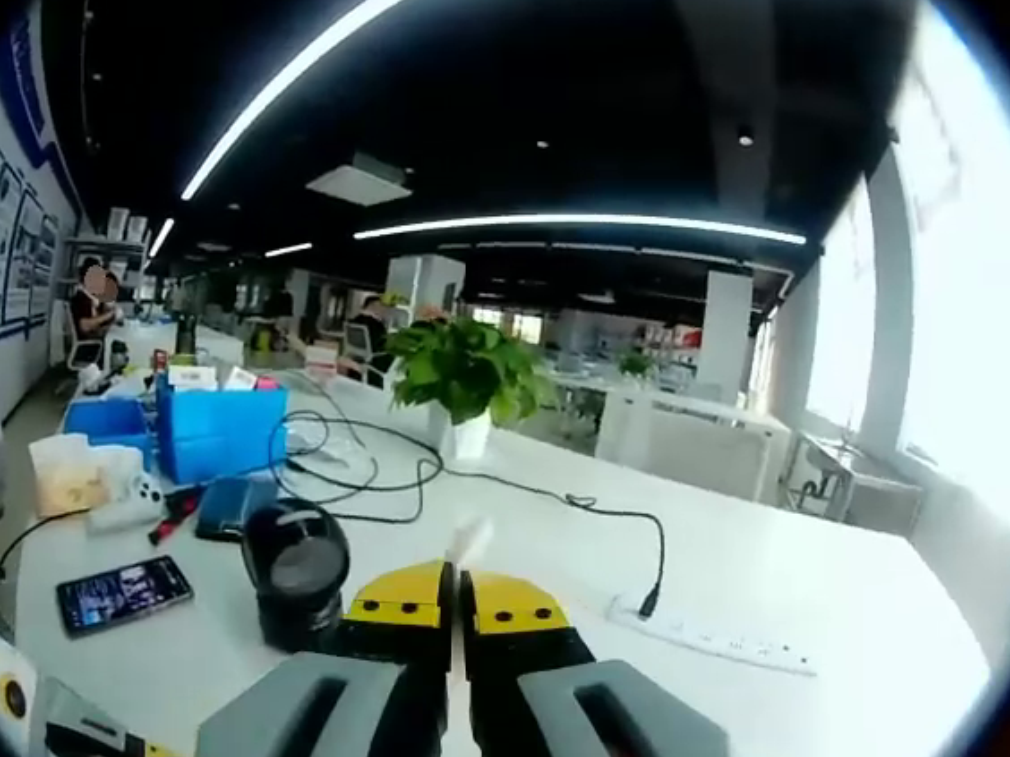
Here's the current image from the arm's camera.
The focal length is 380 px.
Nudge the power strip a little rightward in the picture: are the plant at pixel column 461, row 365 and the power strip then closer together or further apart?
further apart
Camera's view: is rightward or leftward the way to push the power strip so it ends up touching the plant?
leftward
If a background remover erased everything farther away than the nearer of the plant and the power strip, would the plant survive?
no
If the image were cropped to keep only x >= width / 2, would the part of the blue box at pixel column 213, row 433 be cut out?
yes
